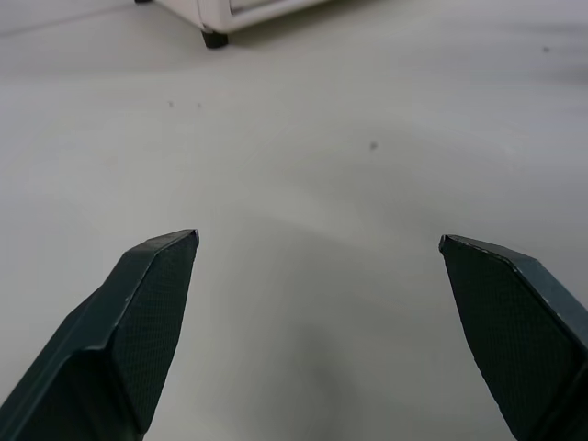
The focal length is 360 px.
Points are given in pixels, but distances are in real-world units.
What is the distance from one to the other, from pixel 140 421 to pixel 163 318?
1.9 cm

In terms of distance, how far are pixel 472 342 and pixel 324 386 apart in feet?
0.15

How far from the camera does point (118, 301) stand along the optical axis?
0.204 ft

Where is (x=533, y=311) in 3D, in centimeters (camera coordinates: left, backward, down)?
(-4.4, -6.5, 1.6)

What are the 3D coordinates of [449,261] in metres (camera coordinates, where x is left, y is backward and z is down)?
(-0.042, -0.097, 0.011)

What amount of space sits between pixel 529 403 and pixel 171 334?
7.2cm

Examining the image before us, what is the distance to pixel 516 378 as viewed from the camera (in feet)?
0.23

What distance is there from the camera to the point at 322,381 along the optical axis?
109 mm

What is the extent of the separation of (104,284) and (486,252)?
0.261 ft

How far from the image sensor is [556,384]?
60 mm

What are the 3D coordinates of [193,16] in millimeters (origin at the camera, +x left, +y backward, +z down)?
(78, -277, -158)

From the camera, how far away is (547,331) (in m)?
0.06

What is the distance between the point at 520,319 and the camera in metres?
0.07

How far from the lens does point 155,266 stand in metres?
0.07

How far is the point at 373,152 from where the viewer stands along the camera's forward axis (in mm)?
202

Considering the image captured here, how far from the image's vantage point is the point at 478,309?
3.22 inches
